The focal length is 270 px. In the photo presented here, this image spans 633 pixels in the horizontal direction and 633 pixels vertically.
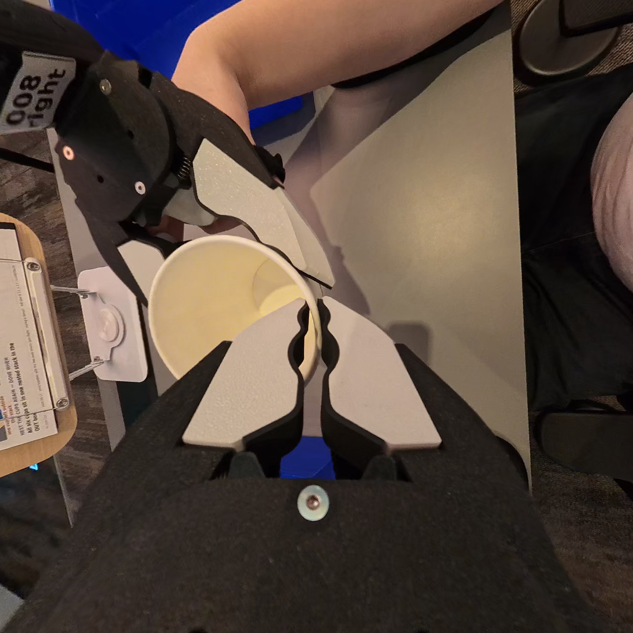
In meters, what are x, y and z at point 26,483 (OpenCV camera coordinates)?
(-2.697, 1.558, 2.473)

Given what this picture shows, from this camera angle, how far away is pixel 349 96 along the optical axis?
313 millimetres

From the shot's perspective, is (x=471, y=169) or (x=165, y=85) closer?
(x=165, y=85)

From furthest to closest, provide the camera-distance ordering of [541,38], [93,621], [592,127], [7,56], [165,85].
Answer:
[541,38] → [592,127] → [165,85] → [7,56] → [93,621]

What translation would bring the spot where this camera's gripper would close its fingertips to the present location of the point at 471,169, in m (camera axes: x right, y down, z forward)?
(0.164, -0.147, 0.135)

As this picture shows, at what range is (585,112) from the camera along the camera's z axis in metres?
0.333

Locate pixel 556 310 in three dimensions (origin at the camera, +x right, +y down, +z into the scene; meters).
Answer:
(0.334, -0.009, 0.370)

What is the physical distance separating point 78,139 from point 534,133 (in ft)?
1.623

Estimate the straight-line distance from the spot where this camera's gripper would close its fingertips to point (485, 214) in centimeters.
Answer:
24.7

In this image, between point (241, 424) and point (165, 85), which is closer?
point (241, 424)

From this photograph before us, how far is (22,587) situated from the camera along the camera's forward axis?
2866mm

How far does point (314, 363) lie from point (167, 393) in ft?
0.216

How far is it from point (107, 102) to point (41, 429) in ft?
1.456

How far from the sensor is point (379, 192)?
1.035ft

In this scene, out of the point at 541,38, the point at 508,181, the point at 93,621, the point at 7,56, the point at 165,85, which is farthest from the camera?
the point at 541,38

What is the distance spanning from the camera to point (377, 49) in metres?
0.222

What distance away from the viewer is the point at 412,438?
65mm

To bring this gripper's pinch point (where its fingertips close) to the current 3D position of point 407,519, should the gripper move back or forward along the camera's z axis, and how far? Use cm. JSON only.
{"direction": "back", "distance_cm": 9.7}

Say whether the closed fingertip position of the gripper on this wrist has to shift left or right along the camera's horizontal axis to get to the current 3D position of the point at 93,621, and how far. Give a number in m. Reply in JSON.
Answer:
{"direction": "left", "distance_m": 0.030}

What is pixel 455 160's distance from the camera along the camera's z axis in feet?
0.930

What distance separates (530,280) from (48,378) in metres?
0.699

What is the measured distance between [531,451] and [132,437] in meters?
1.282

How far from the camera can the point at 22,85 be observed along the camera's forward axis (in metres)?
0.100

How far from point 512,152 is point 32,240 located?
1.962 feet

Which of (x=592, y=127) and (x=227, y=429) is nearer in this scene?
(x=227, y=429)

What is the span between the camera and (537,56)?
2.446 ft

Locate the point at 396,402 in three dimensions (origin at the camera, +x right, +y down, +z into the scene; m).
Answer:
(0.022, 0.024, 0.074)
